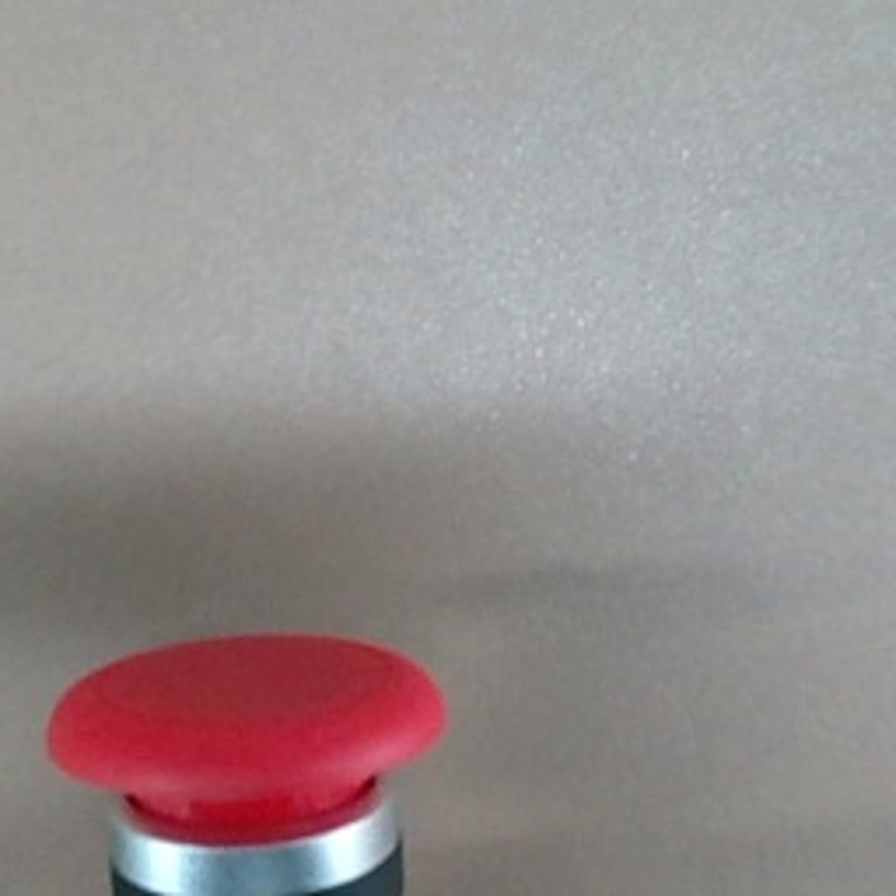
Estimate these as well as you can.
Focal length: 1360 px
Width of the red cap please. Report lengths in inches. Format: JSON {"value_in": 1.5}
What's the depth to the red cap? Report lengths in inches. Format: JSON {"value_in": 5.1}
